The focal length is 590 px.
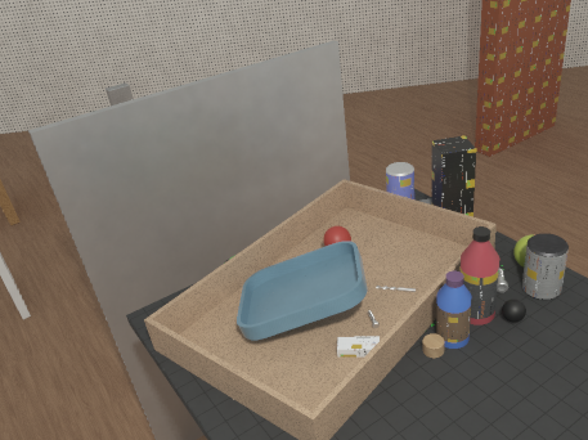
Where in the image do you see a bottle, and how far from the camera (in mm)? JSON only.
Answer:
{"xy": [453, 311], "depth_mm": 976}

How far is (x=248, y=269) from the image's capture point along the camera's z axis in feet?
4.107

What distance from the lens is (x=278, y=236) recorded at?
1.296 meters

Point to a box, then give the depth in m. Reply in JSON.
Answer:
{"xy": [355, 345], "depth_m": 1.030}

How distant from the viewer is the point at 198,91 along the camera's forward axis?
1424 mm

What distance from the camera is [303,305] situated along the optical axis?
1.093m

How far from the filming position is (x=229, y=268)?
1206 mm

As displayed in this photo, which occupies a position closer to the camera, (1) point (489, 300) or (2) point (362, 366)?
(2) point (362, 366)

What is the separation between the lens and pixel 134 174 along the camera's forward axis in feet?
4.654

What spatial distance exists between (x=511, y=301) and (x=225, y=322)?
1.783 ft

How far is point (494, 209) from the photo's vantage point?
2.771 metres

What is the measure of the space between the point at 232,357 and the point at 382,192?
1.747ft

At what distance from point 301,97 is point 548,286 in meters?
0.822

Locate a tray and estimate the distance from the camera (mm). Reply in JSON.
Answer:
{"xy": [301, 291], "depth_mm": 1143}

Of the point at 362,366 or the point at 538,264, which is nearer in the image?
the point at 362,366

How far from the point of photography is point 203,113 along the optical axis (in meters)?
1.453

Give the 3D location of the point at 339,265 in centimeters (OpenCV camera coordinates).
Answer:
(9.0, 9.2, 117.5)

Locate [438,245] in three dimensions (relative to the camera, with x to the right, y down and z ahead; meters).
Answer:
(0.318, 0.055, 1.284)

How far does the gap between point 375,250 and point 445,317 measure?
0.334 m
